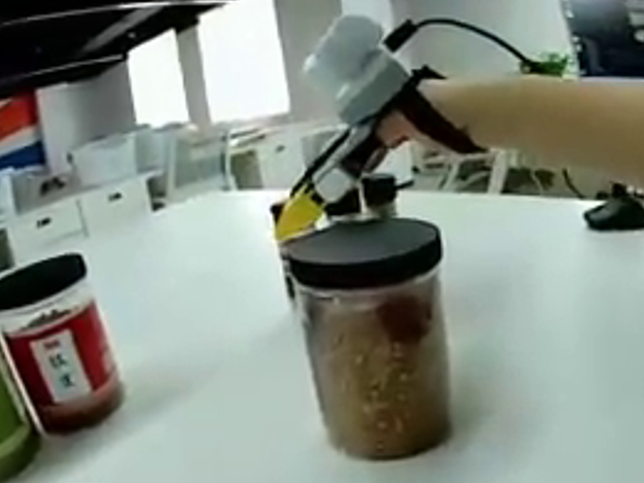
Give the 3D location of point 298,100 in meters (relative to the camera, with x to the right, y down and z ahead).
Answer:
(-0.229, -1.320, 4.778)

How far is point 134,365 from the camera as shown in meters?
0.46

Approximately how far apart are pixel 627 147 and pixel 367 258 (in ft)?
0.72

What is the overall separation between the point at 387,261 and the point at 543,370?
0.17 m

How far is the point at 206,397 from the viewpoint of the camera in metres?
0.39

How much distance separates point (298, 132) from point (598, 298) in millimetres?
3331

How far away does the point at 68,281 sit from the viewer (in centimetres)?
35.5

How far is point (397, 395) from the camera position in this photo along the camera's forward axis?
273 millimetres

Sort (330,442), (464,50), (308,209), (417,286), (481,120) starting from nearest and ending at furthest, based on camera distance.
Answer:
(417,286) < (330,442) < (481,120) < (308,209) < (464,50)

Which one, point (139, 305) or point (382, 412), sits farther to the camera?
point (139, 305)

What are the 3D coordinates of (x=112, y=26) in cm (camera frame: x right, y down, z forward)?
(-264.8, -277.3, 587.7)

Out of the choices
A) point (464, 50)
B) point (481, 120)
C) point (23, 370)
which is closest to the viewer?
point (23, 370)

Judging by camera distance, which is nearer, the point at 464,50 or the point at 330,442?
the point at 330,442

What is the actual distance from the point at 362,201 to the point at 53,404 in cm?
36.2

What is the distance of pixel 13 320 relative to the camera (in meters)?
0.33

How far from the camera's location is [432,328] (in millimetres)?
274

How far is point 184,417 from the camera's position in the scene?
1.189 feet

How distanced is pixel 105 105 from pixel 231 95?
2.02 metres

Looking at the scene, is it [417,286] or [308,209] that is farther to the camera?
[308,209]

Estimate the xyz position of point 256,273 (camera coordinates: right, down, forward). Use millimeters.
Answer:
(-83, 40, 660)

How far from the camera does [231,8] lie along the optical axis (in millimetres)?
5576

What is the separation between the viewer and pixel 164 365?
452 mm

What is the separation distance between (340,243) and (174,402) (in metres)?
0.20
